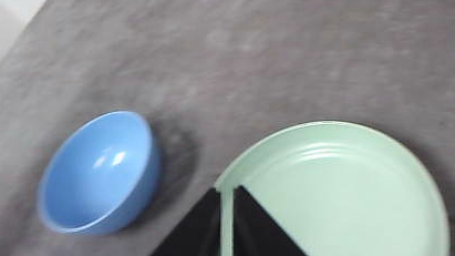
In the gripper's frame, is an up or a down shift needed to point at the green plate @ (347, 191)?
down
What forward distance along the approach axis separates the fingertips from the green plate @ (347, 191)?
~23.9 cm
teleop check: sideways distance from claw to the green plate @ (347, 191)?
right: 9.8 cm
